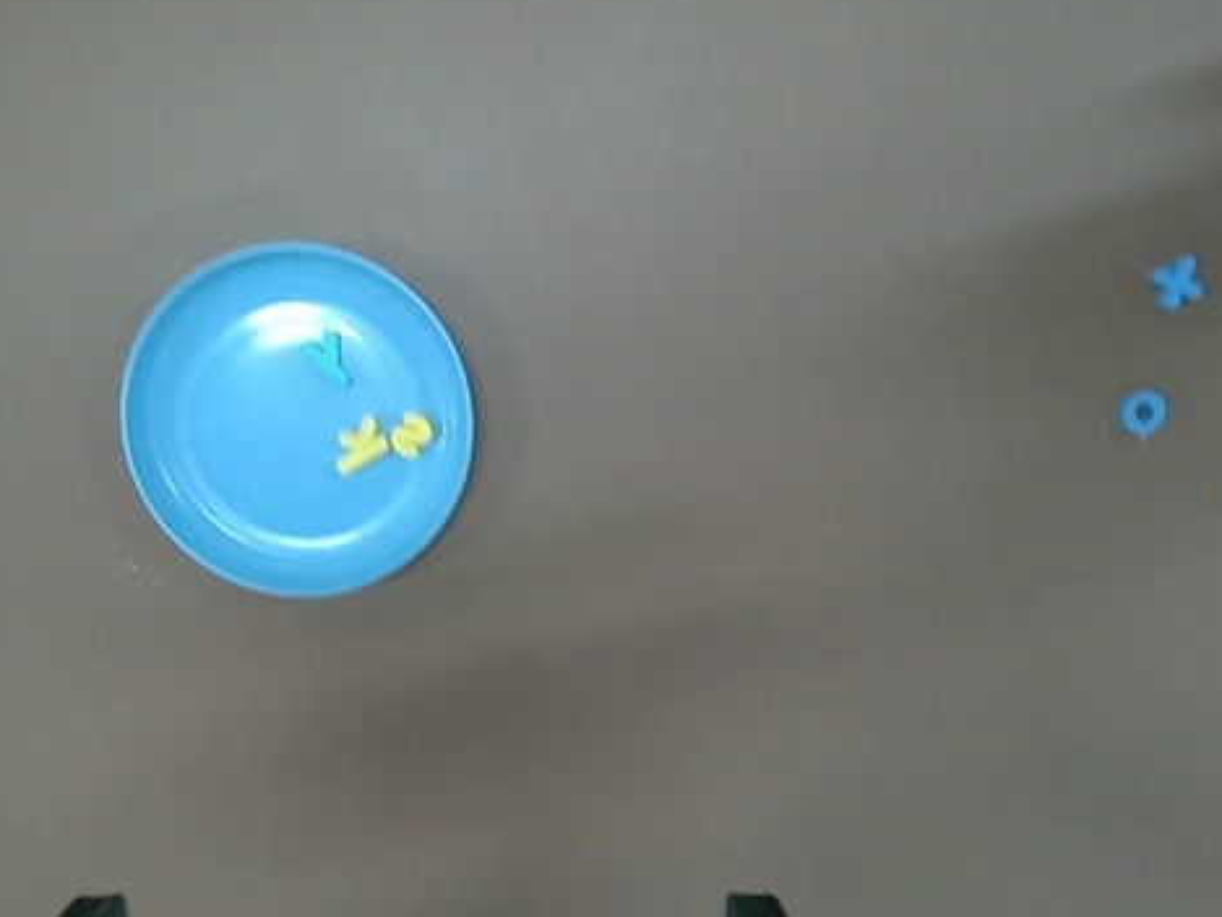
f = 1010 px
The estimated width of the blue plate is 19.9 centimetres.
